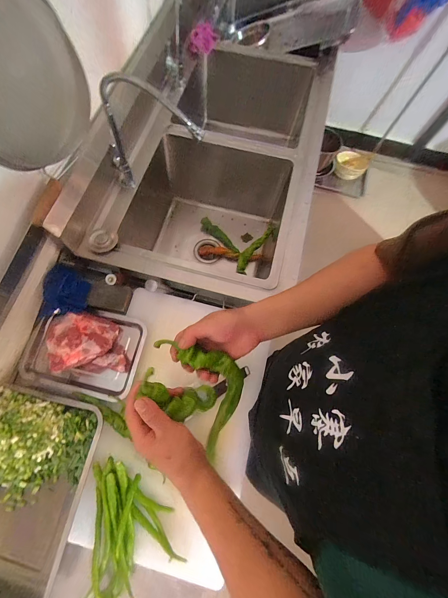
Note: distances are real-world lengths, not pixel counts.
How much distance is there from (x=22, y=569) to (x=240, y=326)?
2.258ft

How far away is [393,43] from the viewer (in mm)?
1336

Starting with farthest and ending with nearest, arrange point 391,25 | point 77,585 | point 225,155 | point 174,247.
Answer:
point 391,25, point 174,247, point 225,155, point 77,585

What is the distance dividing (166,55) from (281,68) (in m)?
0.471

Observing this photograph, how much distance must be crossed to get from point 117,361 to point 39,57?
0.665m

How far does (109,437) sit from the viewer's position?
549mm

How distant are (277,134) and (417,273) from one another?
119.4 centimetres

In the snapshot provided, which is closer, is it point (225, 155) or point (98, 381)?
point (98, 381)

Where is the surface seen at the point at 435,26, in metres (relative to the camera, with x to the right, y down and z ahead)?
(1.020, -1.315, 1.401)

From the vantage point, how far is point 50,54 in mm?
523

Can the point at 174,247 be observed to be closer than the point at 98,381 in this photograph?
No

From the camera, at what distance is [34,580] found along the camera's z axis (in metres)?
0.453

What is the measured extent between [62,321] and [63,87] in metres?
0.541

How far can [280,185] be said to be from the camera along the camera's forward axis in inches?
38.59

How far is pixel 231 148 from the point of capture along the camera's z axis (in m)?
0.885

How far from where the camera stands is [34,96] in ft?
1.918

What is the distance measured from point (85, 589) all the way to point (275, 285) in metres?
0.813

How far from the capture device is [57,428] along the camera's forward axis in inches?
21.57

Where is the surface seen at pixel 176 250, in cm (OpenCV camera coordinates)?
(-20.4, -19.7, 105.0)

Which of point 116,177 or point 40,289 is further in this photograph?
point 116,177

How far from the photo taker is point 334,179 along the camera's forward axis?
1.881m

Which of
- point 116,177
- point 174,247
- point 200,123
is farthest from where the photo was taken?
point 200,123

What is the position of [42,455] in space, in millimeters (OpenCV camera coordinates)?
(-414, 358, 523)
